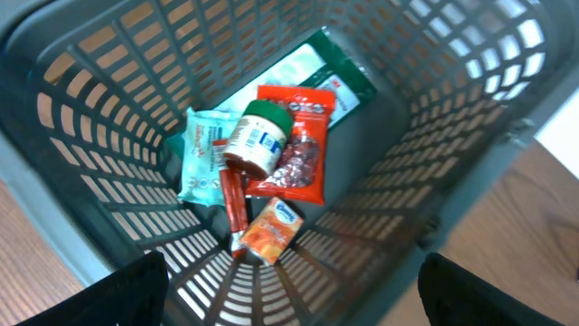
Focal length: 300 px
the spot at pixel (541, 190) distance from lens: 20.6 inches
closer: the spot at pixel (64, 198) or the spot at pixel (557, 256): the spot at pixel (64, 198)
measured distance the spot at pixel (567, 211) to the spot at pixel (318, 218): 18.1 inches
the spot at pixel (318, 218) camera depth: 16.7 inches
